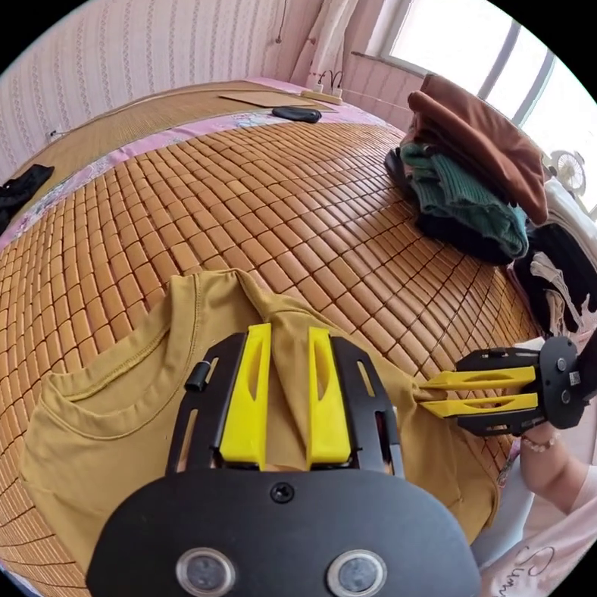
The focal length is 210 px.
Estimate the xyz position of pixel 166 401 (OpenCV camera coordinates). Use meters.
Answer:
(-0.128, 0.096, 0.164)

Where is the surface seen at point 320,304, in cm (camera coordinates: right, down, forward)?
(2.6, 0.7, 25.6)

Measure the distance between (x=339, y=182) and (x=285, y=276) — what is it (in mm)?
280

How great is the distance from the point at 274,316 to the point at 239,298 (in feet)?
0.15

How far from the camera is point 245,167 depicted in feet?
1.22

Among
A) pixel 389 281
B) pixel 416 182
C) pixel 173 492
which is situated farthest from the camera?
pixel 416 182

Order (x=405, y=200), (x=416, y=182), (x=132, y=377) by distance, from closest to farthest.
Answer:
(x=132, y=377) < (x=416, y=182) < (x=405, y=200)

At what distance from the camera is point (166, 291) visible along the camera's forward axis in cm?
22.3

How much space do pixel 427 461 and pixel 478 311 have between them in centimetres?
28.8

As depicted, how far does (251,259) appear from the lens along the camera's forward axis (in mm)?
268

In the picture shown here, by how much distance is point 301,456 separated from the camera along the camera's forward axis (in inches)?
6.48

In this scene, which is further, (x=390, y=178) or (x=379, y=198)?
(x=390, y=178)

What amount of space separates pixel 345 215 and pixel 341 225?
35mm

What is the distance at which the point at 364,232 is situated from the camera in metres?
0.34

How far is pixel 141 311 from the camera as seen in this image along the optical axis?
205mm

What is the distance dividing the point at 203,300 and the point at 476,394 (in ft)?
1.29

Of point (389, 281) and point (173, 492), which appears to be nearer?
point (173, 492)

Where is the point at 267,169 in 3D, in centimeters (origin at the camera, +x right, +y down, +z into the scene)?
(-5.7, -25.7, 38.0)

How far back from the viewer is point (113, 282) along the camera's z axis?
212mm

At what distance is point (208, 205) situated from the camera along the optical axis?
30.2cm

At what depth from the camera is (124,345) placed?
0.18m

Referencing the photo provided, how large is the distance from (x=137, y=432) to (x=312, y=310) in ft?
0.74

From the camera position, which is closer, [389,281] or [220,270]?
[220,270]
